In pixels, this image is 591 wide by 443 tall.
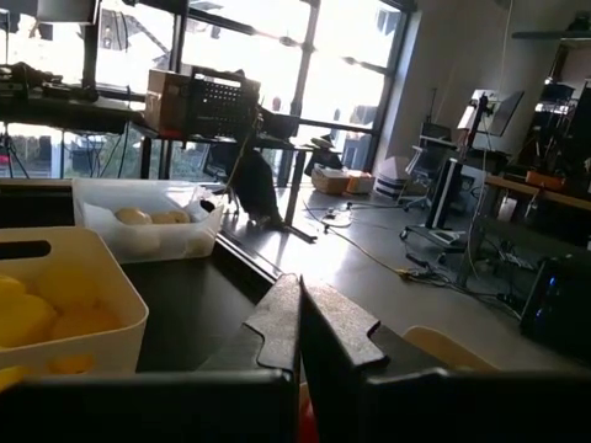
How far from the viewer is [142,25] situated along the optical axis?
3197 millimetres

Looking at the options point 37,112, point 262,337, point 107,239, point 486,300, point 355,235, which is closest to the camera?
point 262,337

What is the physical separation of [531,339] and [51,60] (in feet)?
12.258

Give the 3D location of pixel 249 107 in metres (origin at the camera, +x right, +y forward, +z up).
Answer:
(-0.322, 2.740, 0.780)

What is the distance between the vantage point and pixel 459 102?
5.515 m

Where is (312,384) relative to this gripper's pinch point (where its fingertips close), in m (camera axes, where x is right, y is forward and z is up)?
(0.001, -0.020, -0.018)

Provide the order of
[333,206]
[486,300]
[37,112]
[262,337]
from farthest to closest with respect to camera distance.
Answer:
[333,206] > [486,300] > [37,112] > [262,337]

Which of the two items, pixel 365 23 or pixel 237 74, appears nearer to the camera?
pixel 237 74

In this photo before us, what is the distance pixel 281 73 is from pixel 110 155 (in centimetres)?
205.5

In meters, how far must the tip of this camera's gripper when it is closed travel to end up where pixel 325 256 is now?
3.125

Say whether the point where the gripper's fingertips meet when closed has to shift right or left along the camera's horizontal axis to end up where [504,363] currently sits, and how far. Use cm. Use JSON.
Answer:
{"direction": "right", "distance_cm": 108.8}

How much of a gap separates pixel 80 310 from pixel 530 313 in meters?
2.774

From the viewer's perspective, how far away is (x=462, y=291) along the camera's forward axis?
3038mm

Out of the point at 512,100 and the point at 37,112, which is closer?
the point at 37,112

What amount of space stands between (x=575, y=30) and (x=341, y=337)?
6300mm

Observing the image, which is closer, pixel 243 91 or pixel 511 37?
pixel 243 91

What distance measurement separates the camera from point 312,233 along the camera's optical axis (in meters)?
3.673

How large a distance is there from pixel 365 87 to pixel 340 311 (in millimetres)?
5565

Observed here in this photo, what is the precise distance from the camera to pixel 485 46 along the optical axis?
5.356 m

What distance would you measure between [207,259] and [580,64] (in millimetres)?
6088

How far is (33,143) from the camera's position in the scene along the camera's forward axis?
3.122 metres

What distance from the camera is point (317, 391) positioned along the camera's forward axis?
0.085 m

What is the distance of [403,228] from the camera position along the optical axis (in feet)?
14.253

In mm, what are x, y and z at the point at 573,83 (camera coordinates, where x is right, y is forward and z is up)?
(3394, 5171, 1702)

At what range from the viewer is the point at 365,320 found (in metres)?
0.077

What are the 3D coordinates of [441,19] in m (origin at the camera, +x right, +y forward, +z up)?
(1.850, 5.262, 2.590)

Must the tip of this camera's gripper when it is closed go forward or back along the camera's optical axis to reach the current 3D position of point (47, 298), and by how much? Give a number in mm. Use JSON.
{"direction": "forward", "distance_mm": 236}
